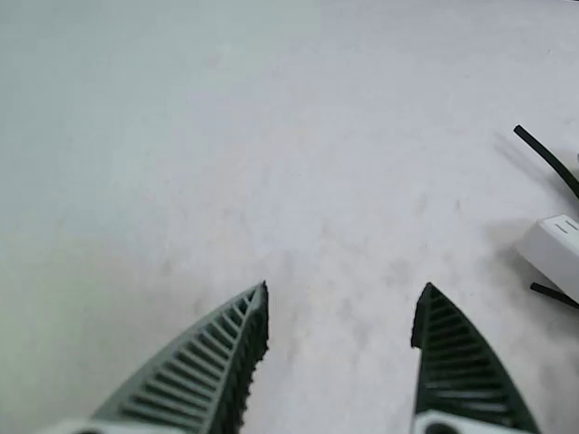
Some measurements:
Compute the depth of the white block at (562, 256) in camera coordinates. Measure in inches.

Around 7.8 inches.

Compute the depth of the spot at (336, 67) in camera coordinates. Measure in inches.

Around 13.2 inches.

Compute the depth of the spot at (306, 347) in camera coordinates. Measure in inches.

Around 8.0 inches.

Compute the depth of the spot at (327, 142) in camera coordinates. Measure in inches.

Around 11.3 inches.

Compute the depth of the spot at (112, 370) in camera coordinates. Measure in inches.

Around 8.0 inches.

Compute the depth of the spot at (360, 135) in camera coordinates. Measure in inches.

Around 11.3 inches.

